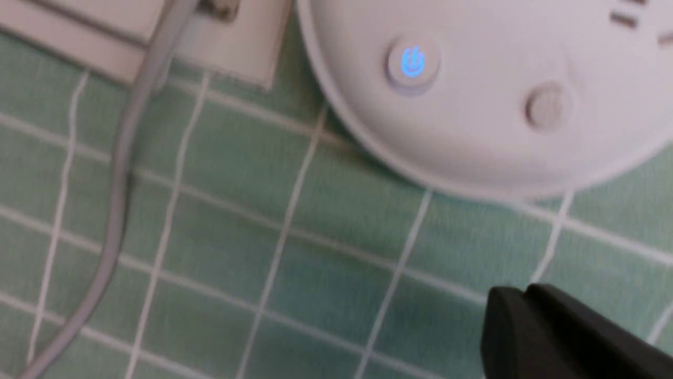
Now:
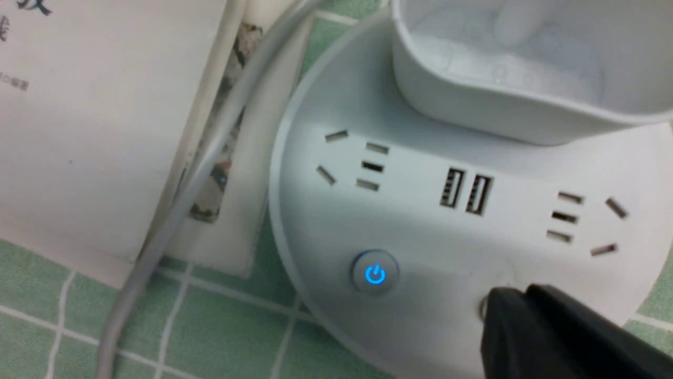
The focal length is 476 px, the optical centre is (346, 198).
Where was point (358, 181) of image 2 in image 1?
out of view
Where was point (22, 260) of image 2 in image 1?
[29, 68]
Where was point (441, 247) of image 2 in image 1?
[489, 32]
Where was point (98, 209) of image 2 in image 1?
out of view
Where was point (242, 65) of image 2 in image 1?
out of view
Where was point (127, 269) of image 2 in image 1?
[139, 60]
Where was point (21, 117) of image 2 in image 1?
out of view
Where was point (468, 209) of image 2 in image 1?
out of view
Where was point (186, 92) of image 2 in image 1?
out of view
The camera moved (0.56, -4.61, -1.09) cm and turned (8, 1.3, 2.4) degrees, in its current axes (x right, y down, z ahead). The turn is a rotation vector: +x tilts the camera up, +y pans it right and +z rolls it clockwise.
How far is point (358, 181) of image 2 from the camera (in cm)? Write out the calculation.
Match in image 1: out of view, so can't triangulate
Depth: about 15.9 cm
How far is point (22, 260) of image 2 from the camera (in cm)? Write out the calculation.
Match in image 1: (29, 68)
Lens distortion: small
Without the rotation = (29, 68) rotated by (-8, -1.3, -2.4) degrees = (18, 149)
Parallax in y = 149 - 260 = -111 px
Pixels from centre = 149 - 198 = -49 px
Depth = (focal length * move down - pixels from centre * move ahead) / parallax = (476 * (-4.61) - (-49) * (-1.09)) / (-111) = (-2194.36 - 53.41) / (-111) = -2247.77 / (-111) = 20.3 cm
